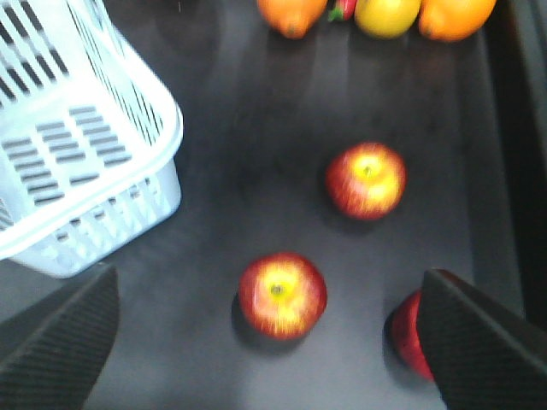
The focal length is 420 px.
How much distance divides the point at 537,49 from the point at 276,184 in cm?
33.5

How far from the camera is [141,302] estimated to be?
1.366 feet

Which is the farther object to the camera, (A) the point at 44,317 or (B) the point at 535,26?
(B) the point at 535,26

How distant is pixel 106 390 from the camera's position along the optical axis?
0.382 m

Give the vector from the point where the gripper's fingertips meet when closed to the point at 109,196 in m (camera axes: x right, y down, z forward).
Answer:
(-0.121, -0.031, 0.194)

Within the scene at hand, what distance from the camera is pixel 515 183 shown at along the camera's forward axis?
46.4cm

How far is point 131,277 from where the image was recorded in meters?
0.428

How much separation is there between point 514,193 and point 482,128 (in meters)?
0.097

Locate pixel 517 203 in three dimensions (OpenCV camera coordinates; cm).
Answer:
(26.0, 0.6, 45.7)

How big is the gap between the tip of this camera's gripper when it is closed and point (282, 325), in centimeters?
23.4

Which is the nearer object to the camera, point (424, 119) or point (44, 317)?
point (44, 317)

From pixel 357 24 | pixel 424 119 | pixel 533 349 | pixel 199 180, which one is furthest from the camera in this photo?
pixel 357 24

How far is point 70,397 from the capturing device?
0.310 ft

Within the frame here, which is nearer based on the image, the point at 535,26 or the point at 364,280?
the point at 364,280

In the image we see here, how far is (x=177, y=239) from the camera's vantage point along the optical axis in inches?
17.58

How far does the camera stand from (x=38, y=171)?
475mm

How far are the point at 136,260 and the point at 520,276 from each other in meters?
0.390

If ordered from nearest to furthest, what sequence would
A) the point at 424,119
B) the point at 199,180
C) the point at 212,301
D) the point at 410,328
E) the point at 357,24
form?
1. the point at 410,328
2. the point at 212,301
3. the point at 199,180
4. the point at 424,119
5. the point at 357,24

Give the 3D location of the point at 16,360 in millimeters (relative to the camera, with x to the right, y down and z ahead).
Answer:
(-44, 28, 73)

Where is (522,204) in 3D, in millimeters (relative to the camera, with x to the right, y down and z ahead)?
(260, 7, 446)

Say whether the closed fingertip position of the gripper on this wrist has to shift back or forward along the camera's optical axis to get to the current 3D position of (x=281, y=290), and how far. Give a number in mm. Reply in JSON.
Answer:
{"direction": "forward", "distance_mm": 226}

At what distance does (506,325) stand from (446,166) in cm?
43.7

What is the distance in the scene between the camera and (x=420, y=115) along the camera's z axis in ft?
1.726

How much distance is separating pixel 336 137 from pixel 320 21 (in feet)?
0.651

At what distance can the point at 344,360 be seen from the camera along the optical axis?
396 millimetres

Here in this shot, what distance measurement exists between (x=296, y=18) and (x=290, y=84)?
0.083m

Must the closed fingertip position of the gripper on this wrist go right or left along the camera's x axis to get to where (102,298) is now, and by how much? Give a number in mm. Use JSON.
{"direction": "left", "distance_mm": 43}
